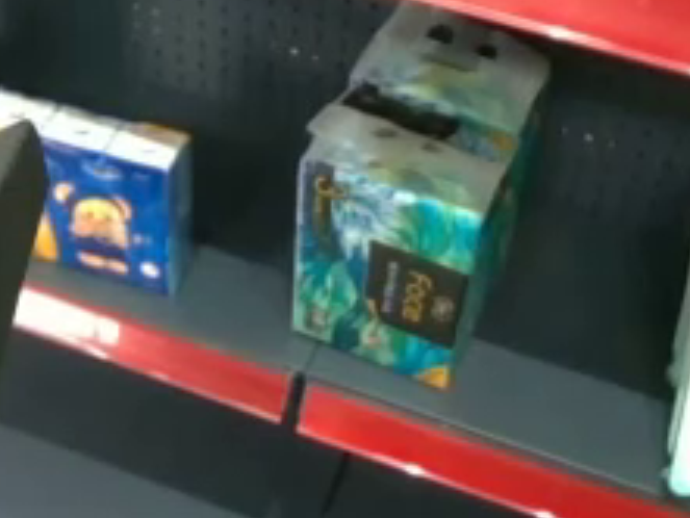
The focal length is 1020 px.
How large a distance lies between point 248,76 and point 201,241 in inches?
7.44

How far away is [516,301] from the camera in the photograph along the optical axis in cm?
86.6

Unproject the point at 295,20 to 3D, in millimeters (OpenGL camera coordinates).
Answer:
(-43, 215, -918)

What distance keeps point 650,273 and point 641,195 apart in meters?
0.073

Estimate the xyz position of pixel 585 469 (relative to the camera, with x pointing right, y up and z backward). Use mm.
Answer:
(177, -154, -749)

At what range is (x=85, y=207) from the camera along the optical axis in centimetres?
77.4

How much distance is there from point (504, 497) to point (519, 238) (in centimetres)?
25.2

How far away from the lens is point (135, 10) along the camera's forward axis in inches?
38.18

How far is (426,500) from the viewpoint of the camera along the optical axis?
1128mm

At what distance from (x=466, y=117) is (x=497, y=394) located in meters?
0.220

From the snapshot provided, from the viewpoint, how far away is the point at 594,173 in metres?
0.922

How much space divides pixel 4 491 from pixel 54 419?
0.099m

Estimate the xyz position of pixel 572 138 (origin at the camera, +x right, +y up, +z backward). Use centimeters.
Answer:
(20.6, 10.7, -90.9)

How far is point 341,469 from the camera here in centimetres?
114.1

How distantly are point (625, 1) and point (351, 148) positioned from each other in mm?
239

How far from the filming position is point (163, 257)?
0.790m

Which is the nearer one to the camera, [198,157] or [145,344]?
[145,344]

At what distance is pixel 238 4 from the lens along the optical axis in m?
0.929

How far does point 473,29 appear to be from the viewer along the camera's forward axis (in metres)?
0.792
